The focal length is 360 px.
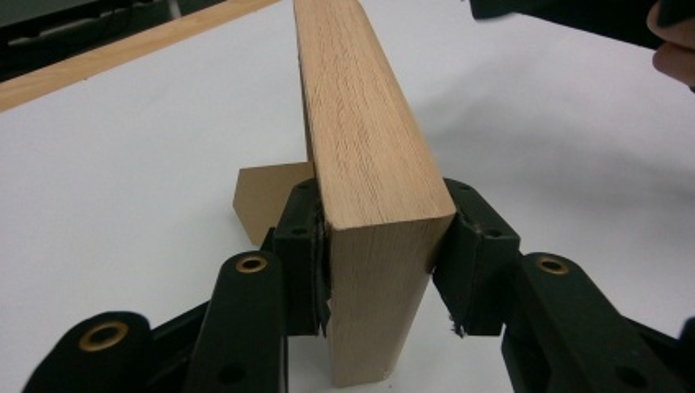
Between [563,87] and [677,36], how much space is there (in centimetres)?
18.9

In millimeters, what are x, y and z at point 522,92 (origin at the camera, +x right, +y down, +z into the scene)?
(161, -94, 322)

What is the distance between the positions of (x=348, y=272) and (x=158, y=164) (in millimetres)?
219

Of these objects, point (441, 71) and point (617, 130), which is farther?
point (441, 71)

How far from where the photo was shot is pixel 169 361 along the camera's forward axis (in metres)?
0.06

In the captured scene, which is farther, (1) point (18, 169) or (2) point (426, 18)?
(2) point (426, 18)

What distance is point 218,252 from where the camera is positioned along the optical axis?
0.663ft

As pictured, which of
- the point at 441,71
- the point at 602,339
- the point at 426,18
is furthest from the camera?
the point at 426,18

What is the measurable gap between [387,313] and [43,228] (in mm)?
222

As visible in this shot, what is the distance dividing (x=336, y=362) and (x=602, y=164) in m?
0.25

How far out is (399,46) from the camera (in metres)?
0.37

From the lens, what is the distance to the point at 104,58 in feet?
1.25

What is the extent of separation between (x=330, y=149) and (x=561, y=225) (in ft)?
0.67

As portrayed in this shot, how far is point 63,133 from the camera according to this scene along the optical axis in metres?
0.27

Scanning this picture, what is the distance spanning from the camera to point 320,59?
9.9 centimetres

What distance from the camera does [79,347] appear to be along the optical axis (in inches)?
2.07

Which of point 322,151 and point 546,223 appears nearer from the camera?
point 322,151

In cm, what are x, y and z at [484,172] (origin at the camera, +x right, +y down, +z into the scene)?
(9.8, -1.6, 25.0)

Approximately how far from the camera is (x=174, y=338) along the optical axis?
0.06 metres

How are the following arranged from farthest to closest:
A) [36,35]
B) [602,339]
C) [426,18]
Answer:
[36,35] > [426,18] > [602,339]

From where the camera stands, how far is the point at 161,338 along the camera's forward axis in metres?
0.06

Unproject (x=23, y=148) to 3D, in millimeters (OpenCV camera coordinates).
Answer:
(-234, -35, 256)

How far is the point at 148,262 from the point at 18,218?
9.4cm
